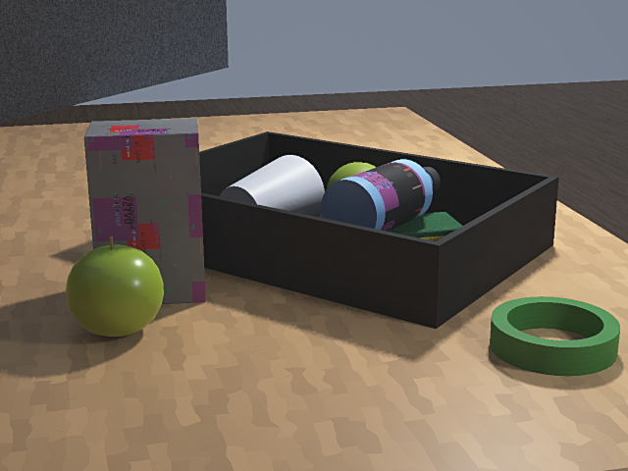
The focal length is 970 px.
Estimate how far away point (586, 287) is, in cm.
91.0
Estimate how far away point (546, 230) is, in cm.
99.6
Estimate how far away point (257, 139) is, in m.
1.18
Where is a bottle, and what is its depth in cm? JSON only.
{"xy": [382, 195], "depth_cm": 89.5}
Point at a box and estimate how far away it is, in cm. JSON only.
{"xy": [150, 197], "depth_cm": 84.2}
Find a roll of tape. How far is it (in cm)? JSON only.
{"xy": [554, 351], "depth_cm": 73.3}
